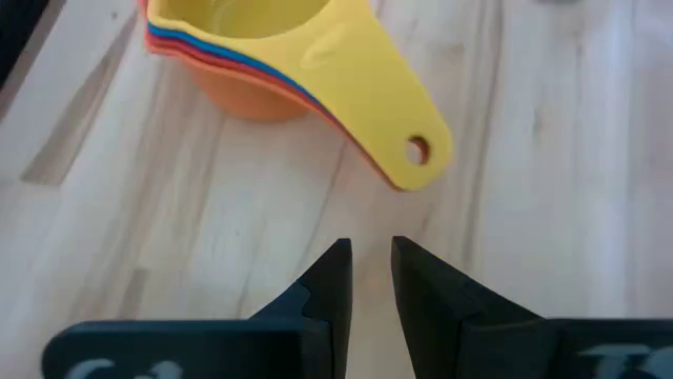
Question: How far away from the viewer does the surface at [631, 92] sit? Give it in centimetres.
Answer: 19.5 cm.

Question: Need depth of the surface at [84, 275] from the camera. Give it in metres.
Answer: 0.154 m.

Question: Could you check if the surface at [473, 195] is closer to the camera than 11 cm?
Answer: Nope.

